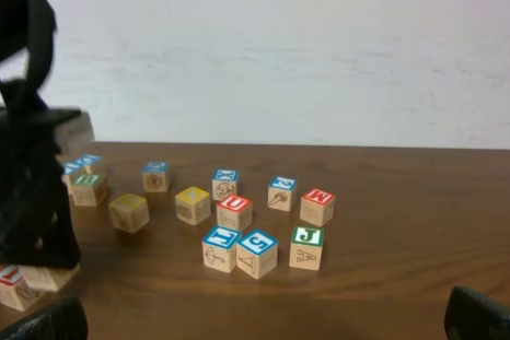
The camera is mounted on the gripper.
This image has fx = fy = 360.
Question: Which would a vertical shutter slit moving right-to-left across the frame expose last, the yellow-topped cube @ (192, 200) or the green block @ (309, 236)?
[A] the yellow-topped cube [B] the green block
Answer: [A] the yellow-topped cube

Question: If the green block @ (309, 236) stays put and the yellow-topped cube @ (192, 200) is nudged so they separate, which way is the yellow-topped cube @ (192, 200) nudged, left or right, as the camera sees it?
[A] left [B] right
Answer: [A] left

